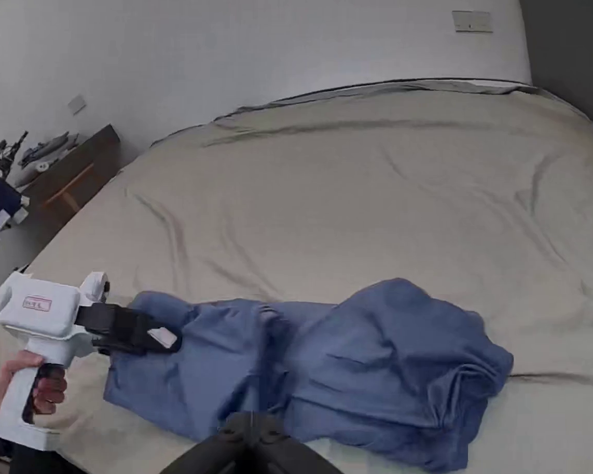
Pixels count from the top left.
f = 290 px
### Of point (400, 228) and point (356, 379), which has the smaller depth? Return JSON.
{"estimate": "point (356, 379)"}

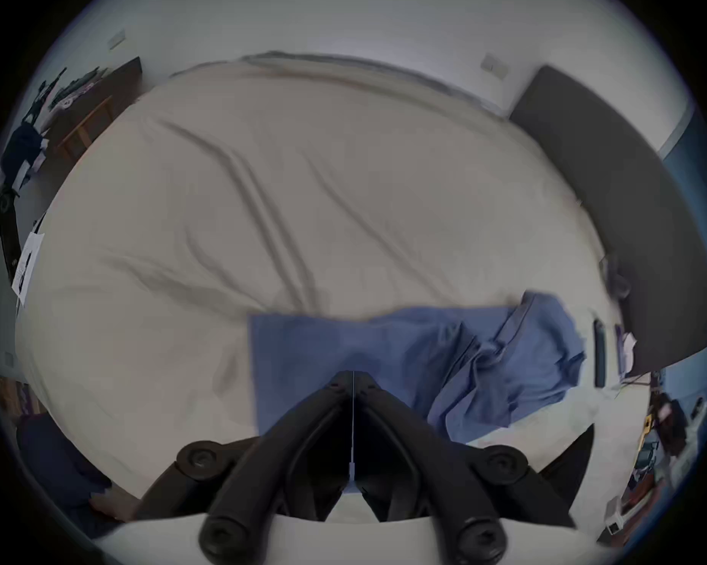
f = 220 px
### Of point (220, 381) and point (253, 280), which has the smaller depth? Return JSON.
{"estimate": "point (220, 381)"}

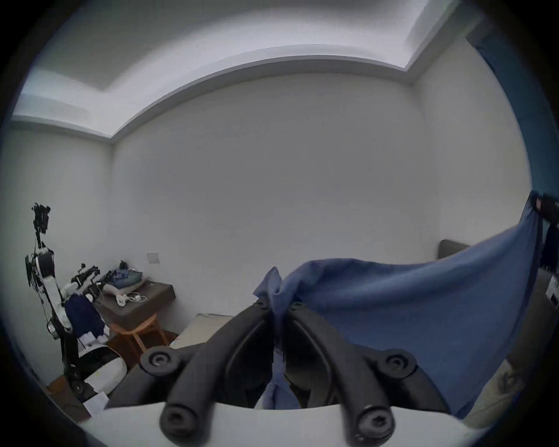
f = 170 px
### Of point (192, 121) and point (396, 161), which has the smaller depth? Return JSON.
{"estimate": "point (396, 161)"}

